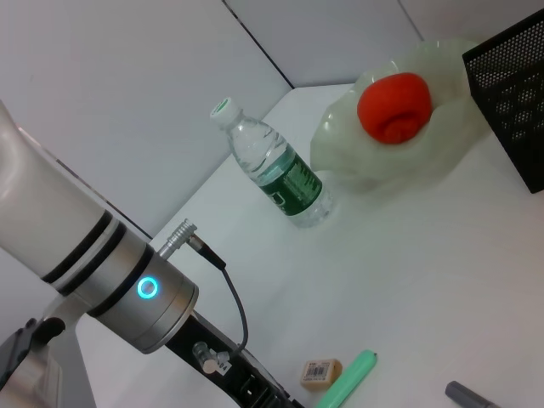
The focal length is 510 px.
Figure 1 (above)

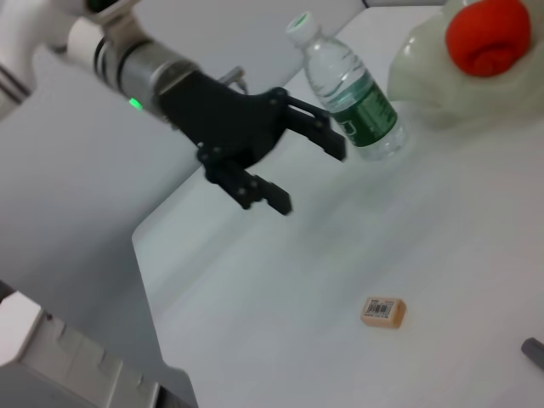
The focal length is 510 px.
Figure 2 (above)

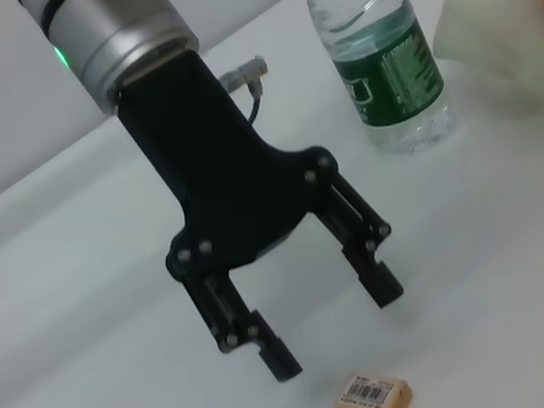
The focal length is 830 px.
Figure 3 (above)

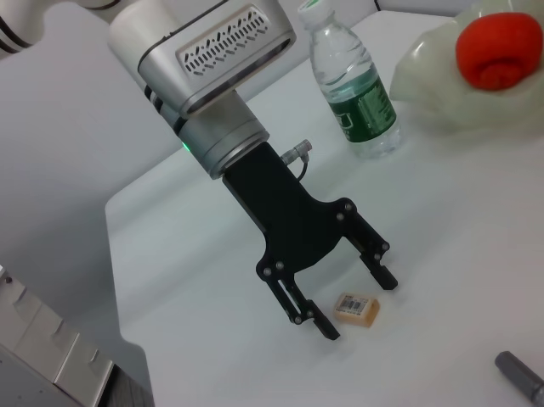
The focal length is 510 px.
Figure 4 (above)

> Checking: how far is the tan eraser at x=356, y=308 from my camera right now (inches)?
About 15.9 inches.
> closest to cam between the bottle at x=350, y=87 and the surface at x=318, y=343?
Should be the surface at x=318, y=343.
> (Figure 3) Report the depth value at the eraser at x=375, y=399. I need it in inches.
Roughly 15.7 inches from the viewpoint.
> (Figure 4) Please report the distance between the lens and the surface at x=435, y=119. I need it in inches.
I'd say 22.7 inches.
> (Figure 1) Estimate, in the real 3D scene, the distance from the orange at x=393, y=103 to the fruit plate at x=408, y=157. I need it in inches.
Close to 3.4 inches.
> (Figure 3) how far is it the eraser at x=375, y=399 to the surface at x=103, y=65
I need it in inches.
Roughly 8.0 inches.
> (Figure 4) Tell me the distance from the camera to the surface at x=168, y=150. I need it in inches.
It's about 36.7 inches away.
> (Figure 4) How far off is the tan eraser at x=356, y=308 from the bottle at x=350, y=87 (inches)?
Approximately 9.3 inches.
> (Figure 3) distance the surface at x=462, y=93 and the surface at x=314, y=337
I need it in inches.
My estimate is 9.1 inches.
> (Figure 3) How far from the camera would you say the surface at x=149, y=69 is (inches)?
15.0 inches or so.
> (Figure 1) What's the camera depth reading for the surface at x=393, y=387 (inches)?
Approximately 15.4 inches.
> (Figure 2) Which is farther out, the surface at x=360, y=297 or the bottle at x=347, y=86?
The bottle at x=347, y=86 is more distant.
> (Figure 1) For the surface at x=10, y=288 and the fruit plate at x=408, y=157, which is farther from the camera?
The surface at x=10, y=288 is the more distant one.
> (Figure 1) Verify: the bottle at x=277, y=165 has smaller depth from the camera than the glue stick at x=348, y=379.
no
